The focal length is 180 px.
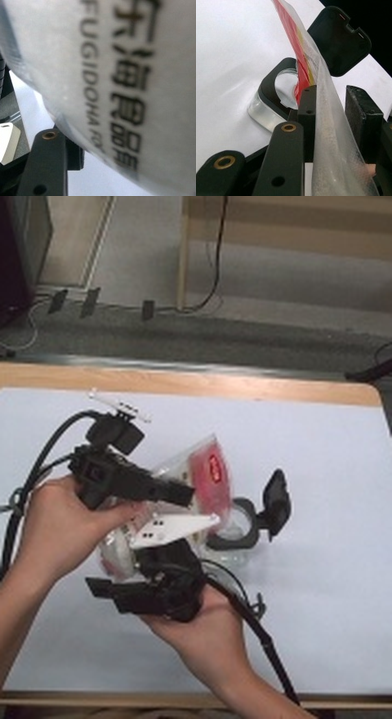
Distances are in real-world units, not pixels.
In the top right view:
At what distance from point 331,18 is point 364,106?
144 mm

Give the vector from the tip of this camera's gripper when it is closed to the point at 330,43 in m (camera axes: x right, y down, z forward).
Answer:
(0.021, -0.067, 0.100)

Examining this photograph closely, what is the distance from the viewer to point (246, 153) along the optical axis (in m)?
0.25

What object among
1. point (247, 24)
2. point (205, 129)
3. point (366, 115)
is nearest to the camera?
point (366, 115)

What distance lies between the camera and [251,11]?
345 millimetres

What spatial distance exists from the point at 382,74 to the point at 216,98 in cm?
38.7

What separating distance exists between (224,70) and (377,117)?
0.25 meters

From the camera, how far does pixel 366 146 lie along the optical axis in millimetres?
81

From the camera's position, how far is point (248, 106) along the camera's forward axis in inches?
10.82

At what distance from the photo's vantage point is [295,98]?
0.30 m

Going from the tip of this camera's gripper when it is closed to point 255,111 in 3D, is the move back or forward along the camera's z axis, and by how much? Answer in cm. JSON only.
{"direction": "forward", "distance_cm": 14.7}

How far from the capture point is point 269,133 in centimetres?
27.1

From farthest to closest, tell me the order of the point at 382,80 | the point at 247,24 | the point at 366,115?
the point at 382,80
the point at 247,24
the point at 366,115

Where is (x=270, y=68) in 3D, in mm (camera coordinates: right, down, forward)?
(-39, -50, 315)

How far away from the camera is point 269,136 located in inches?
10.60

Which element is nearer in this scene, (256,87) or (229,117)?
(229,117)

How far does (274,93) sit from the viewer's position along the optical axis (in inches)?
8.08

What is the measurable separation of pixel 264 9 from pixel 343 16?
0.22 m

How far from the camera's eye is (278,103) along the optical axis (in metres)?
0.20

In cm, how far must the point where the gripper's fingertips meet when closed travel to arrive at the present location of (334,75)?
13.4

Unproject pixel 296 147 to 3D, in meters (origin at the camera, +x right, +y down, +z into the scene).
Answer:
(0.001, 0.018, 0.064)

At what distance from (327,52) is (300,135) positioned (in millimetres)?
169

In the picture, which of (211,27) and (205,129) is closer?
(205,129)

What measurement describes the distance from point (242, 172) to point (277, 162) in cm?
1.2

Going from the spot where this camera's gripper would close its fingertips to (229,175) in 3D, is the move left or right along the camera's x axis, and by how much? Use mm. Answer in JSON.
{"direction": "left", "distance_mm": 42}

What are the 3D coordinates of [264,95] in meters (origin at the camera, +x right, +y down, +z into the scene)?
(-0.032, -0.002, 0.201)

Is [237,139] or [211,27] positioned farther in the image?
[211,27]
